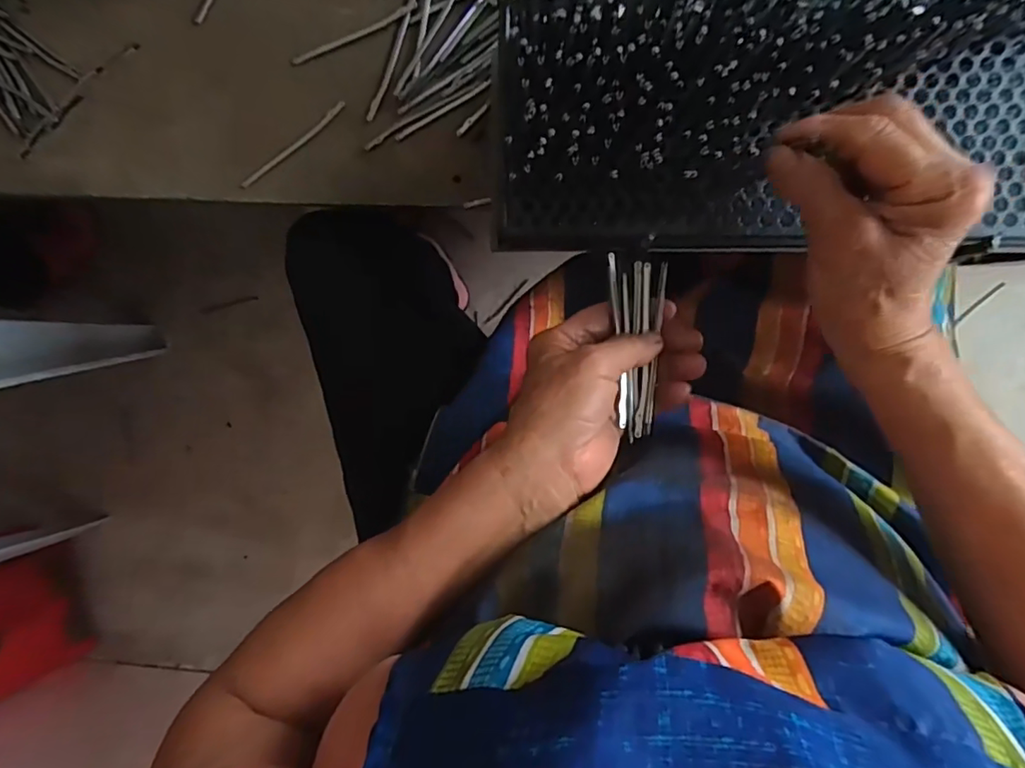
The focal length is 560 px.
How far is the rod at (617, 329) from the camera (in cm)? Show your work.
Endpoints: (613, 252), (626, 428)
Physical span ≈ 11.0 cm
Span in the image = √((626 − 613)² + (428 − 252)²) = 176 px
Distance = focal length × physical span / span in the image = 560 × 11.0 / 176 = 35.0 cm
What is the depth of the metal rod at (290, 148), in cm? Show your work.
Endpoints: (242, 188), (345, 104)
Physical span ≈ 10.7 cm
Span in the image = √((345 − 242)² + (188 − 104)²) = 133 px
Distance = focal length × physical span / span in the image = 560 × 10.7 / 133 = 45.1 cm
